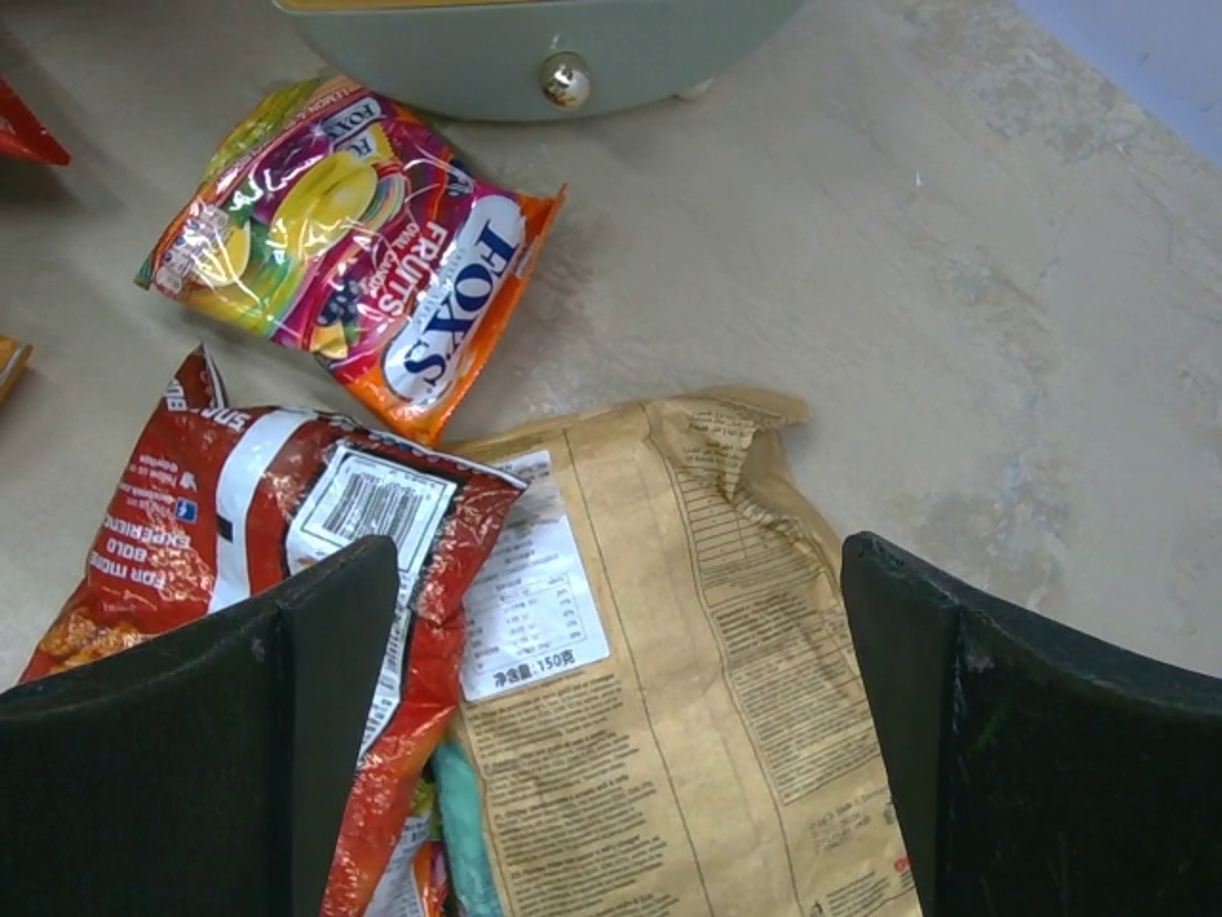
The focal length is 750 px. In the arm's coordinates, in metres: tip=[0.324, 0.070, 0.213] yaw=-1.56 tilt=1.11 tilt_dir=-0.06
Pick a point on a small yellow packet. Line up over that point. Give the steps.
Small yellow packet: at (14, 352)
Spot straight below the gripper: (563, 586)
Offset right in the picture ≈ -0.224 m
Offset up in the picture ≈ 0.093 m
Picture right, in the arm's axes = (cos(yaw), sin(yaw)) = (cos(-1.56), sin(-1.56)) = (0.011, -1.000)
Picture up, in the arm's axes = (-sin(yaw), cos(yaw)) = (1.000, 0.011)
Move = offset right × picture right + offset up × picture up = -0.224 × (0.011, -1.000) + 0.093 × (1.000, 0.011) = (0.091, 0.225) m
Goal = tip + move = (0.324, 0.070) + (0.091, 0.225) = (0.415, 0.295) m
Distance to move = √(0.091² + 0.225²) = 0.243 m
Lined up before moving (within 0.02 m)? 0.243 ≥ 0.02, so no
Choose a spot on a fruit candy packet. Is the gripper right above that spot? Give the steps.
Fruit candy packet: at (337, 234)
Spot straight below the gripper: (563, 586)
Offset right in the picture ≈ -0.097 m
Offset up in the picture ≈ 0.148 m
Picture right, in the arm's axes = (cos(yaw), sin(yaw)) = (cos(-1.56), sin(-1.56)) = (0.011, -1.000)
Picture up, in the arm's axes = (-sin(yaw), cos(yaw)) = (1.000, 0.011)
Move = offset right × picture right + offset up × picture up = -0.097 × (0.011, -1.000) + 0.148 × (1.000, 0.011) = (0.147, 0.099) m
Goal = tip + move = (0.324, 0.070) + (0.147, 0.099) = (0.471, 0.169) m
Distance to move = √(0.147² + 0.099²) = 0.177 m
Lined up (within 0.02 m)? 0.177 ≥ 0.02, so no
